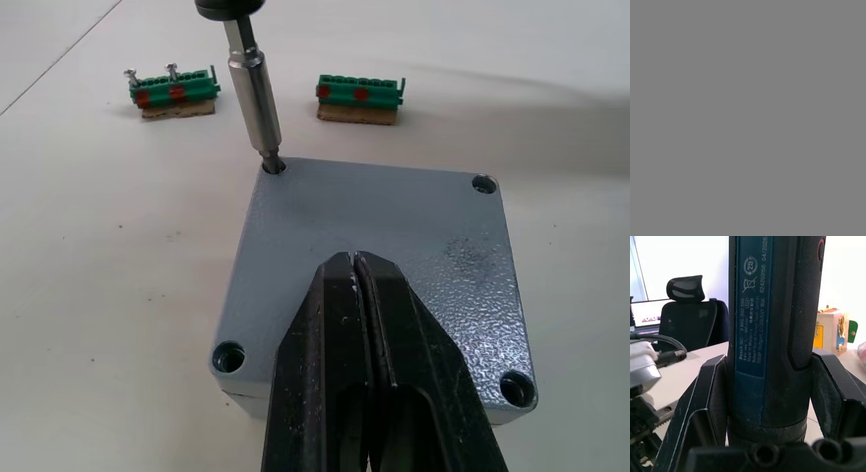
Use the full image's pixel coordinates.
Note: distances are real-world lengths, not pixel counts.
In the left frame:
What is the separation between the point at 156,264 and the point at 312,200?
0.286 feet

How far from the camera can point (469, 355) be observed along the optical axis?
0.09 metres

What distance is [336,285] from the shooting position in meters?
0.08

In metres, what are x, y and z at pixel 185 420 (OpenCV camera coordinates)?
(-0.045, 0.064, 0.131)

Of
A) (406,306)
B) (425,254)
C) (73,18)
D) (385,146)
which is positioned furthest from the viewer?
(73,18)

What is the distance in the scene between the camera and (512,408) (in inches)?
3.31

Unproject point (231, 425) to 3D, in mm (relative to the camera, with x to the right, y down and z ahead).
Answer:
(-29, 65, 131)

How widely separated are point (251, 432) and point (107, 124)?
0.597 ft

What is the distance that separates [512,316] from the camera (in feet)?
0.32

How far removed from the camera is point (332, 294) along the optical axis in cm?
7.9

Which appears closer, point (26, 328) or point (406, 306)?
point (406, 306)

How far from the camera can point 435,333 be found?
0.07 meters

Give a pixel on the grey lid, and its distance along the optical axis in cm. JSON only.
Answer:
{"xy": [380, 245], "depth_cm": 10.8}

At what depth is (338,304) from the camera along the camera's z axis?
7.5cm

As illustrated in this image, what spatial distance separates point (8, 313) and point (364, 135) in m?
0.18

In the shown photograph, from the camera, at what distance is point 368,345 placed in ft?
0.22

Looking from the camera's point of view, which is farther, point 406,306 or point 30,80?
point 30,80

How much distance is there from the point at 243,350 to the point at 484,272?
66 mm
